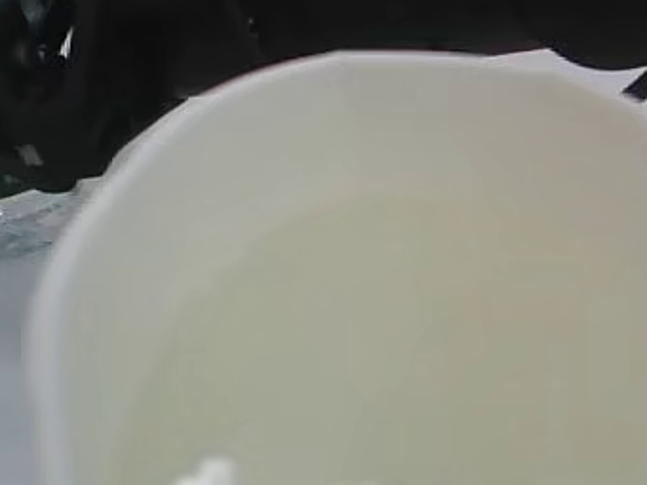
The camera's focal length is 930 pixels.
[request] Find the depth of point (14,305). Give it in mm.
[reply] about 300 millimetres
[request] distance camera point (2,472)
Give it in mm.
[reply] about 247 millimetres
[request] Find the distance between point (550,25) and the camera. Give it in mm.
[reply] about 220 millimetres
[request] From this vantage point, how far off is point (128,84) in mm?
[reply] about 253 millimetres
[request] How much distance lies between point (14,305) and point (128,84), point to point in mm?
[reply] about 89 millimetres
